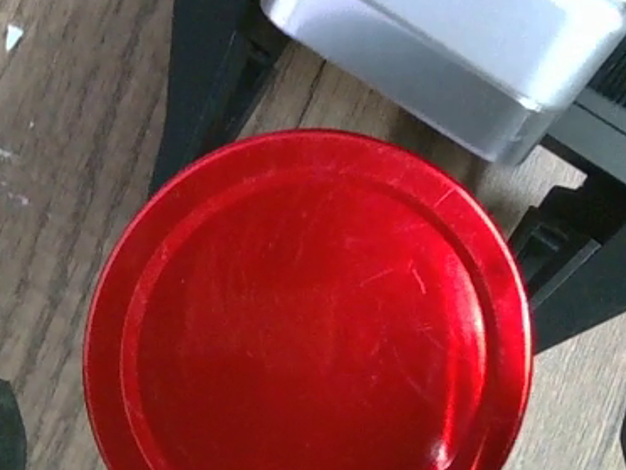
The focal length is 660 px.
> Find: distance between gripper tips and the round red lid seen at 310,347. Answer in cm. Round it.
1cm.
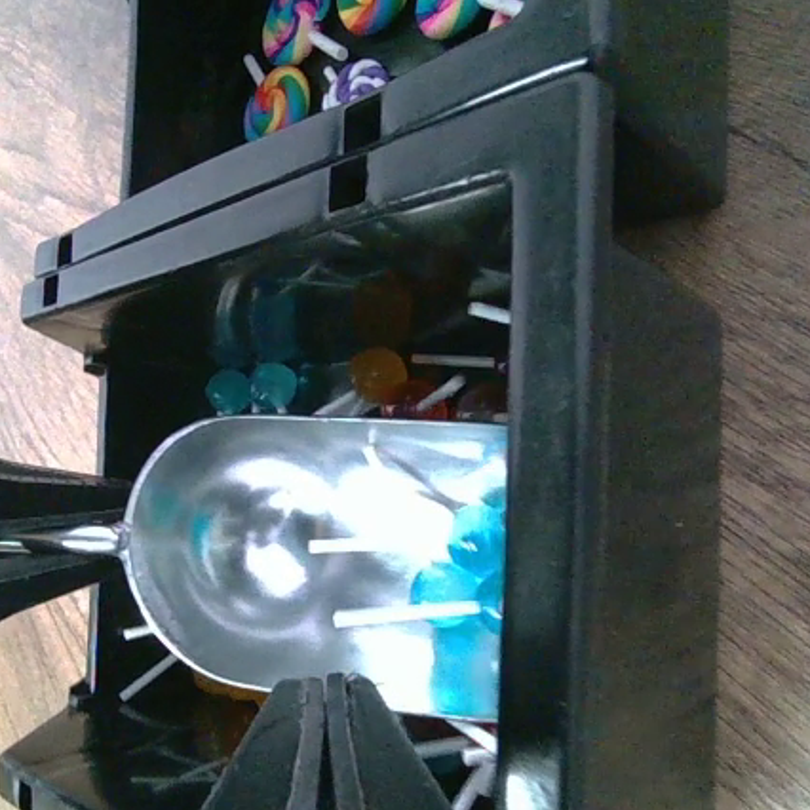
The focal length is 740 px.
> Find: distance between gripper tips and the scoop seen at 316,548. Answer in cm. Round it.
7cm.
